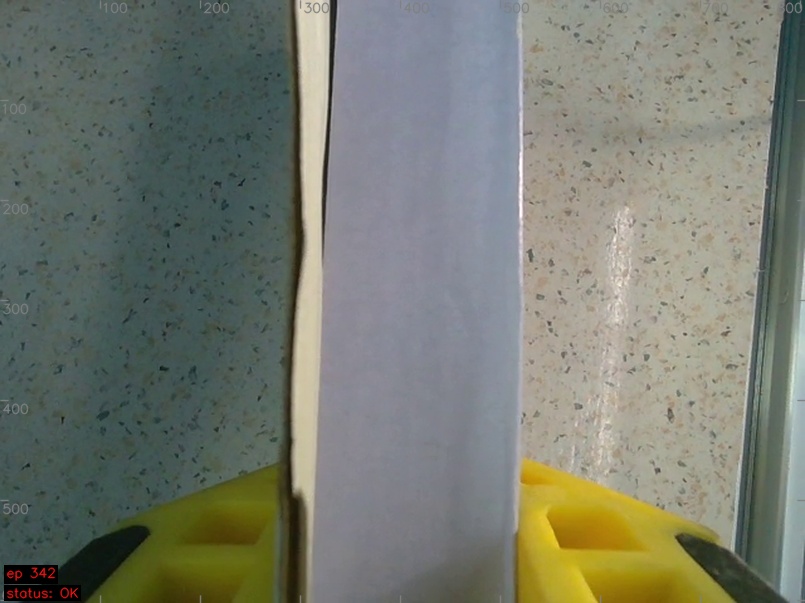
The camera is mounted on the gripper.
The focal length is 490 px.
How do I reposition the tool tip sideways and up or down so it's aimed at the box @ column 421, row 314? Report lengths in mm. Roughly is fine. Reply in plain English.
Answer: 1mm right and 42mm up should do it.
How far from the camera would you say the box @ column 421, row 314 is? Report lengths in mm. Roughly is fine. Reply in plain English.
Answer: It's about 64mm away.
